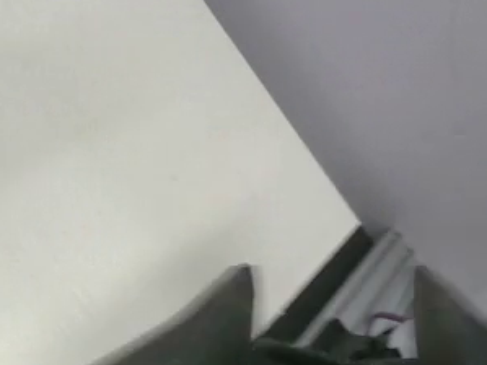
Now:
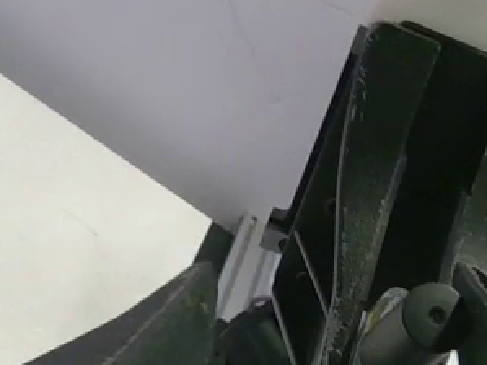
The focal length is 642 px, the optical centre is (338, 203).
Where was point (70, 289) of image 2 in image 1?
[221, 243]
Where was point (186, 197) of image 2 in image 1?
[343, 193]
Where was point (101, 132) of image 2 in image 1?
[290, 108]
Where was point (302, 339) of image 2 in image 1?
moved
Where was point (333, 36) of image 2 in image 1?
out of view
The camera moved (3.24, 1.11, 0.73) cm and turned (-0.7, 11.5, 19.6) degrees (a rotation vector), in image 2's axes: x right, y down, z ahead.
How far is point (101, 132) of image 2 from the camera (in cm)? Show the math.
Same point in image 1: (290, 108)
Lens distortion: small
Corrected for the turn = (290, 108) rotated by (0.7, -11.5, -19.6) degrees = (127, 141)
Parallax in x = 127 - 101 = 26 px
Pixels from centre = 127 - 338 = -211 px
Depth = (focal length × move right - pixels from centre × move ahead) / parallax = (642 × 3.24 - (-211) × 0.73) / 26 = (2080.08 - (-154.03)) / 26 = 2234.11 / 26 = 85.9 cm
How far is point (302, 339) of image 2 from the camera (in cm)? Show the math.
Same point in image 1: it moved, so can't triangulate
Estimated depth ≈ 20.6 cm
